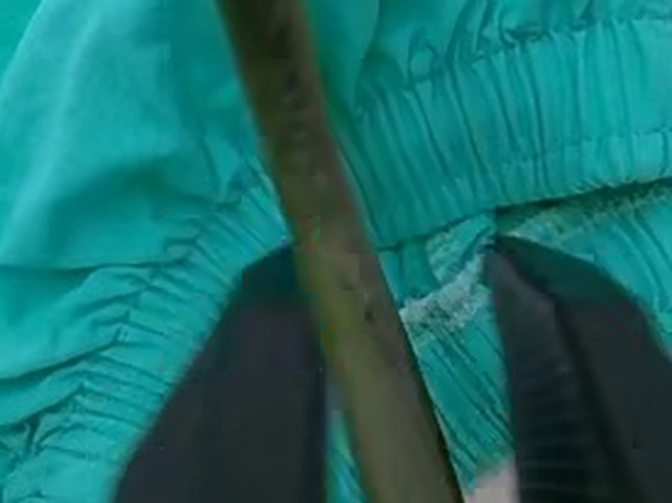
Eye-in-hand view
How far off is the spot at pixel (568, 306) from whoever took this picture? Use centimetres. About 7.9 cm
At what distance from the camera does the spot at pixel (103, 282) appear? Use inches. About 4.6 in
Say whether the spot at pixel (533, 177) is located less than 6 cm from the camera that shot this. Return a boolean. False
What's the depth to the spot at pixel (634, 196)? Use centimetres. About 13.7 cm
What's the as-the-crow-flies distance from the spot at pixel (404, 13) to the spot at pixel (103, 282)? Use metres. About 0.052 m
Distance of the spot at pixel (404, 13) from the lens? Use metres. About 0.126 m
